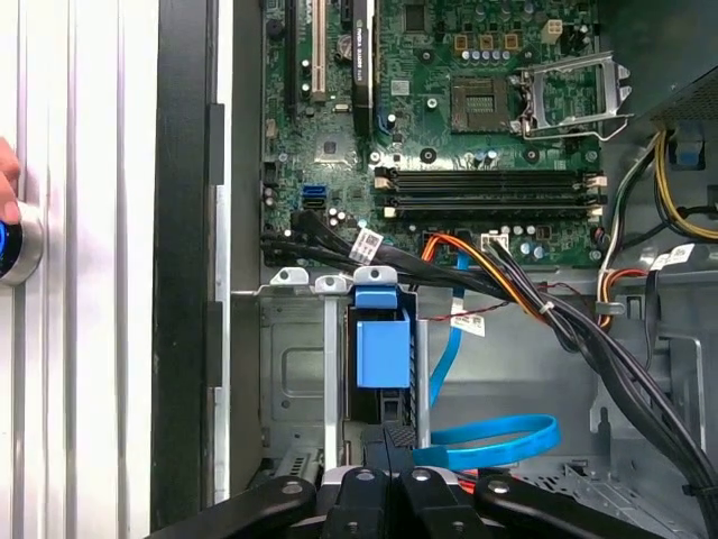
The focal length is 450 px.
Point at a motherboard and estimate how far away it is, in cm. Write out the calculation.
Position in the image: (395, 101)
Opposite edges: (264, 133), (580, 133)
Size in the image = 580 − 264 = 316 px
True size ≈ 22.5 cm
Distance from the camera = focal length × true size / size in the image = 450 × 22.5 / 316 = 32.0 cm
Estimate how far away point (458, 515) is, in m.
0.092
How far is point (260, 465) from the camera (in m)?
0.314
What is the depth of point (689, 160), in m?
0.328
